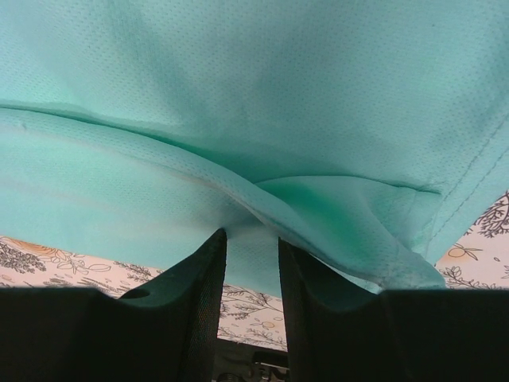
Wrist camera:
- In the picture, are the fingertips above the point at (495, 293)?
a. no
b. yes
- b
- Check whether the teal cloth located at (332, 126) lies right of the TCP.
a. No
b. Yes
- b
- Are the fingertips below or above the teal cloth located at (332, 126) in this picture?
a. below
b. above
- a
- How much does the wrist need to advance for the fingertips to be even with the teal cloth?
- 8 millimetres.
